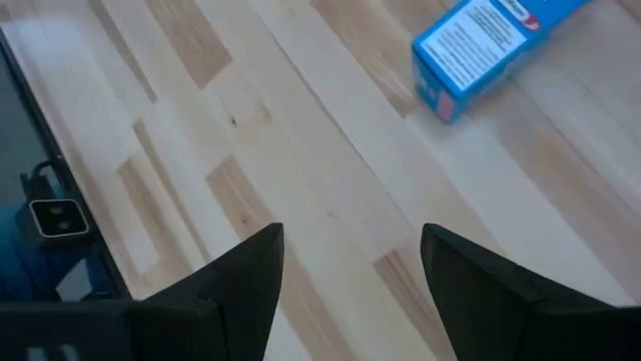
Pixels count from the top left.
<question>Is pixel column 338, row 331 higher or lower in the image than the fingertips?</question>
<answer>Lower.</answer>
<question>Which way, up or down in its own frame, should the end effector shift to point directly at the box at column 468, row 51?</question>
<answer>Up.</answer>
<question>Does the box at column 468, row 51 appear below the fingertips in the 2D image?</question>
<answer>No.</answer>
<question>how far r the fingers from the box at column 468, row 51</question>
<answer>5.3 in.</answer>
